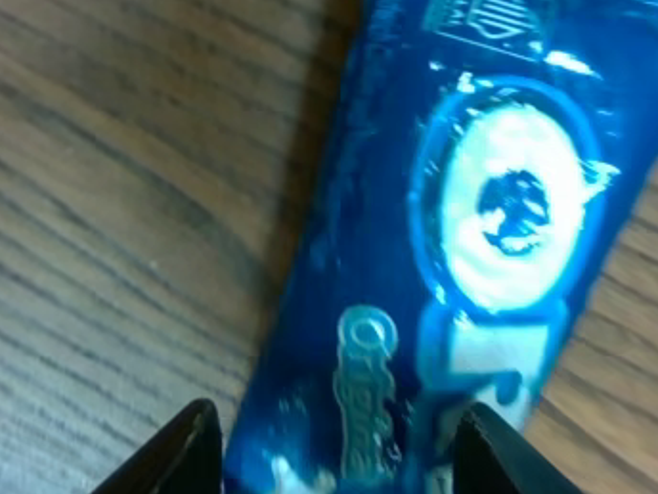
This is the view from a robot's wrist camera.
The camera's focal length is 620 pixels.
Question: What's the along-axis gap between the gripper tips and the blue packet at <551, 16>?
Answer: 0.7 inches

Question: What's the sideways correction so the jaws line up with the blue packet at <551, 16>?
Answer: Right by 1.2 inches

